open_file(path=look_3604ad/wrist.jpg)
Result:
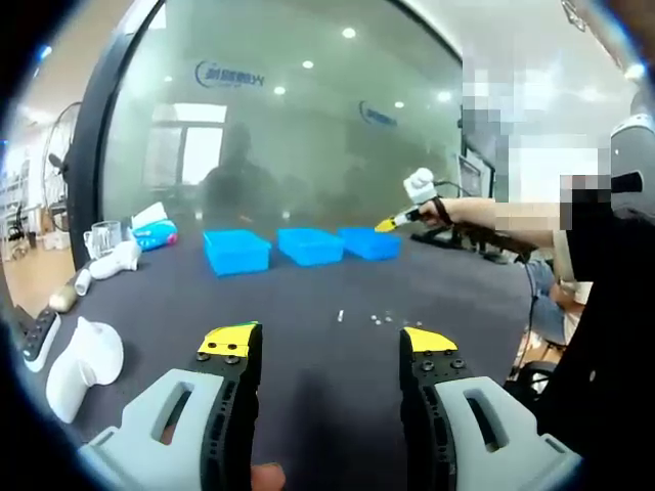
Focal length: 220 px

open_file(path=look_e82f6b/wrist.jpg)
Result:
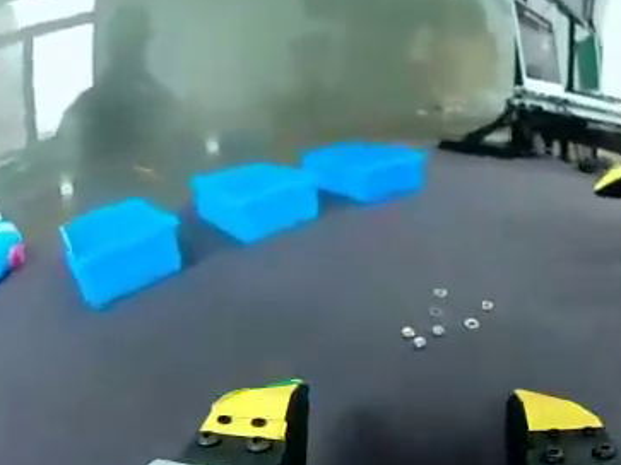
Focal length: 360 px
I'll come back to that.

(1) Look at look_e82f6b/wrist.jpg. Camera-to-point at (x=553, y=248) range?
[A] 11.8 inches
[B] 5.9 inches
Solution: [A]
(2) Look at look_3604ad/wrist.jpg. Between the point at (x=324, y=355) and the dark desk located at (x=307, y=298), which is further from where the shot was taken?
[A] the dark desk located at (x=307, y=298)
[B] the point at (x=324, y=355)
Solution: [A]
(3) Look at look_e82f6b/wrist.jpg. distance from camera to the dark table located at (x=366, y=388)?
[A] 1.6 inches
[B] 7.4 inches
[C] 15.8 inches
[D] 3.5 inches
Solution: [B]
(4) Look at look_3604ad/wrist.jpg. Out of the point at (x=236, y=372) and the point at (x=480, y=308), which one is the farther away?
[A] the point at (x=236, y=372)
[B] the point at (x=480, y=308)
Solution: [B]
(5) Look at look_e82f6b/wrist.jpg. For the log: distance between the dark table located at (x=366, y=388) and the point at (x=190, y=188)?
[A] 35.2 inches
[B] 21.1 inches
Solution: [B]
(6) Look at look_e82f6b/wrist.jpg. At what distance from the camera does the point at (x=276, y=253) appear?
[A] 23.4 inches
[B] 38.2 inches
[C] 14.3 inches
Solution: [C]
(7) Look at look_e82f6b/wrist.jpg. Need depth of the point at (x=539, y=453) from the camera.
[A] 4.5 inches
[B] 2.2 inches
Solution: [B]
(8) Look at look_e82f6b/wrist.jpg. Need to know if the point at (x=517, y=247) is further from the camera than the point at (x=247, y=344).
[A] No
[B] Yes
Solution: [B]
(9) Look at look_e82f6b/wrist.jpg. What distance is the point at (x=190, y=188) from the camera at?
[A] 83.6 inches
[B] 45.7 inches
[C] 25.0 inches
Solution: [C]
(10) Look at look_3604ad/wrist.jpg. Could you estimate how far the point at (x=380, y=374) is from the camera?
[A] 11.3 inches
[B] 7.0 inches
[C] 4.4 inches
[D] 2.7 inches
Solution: [B]
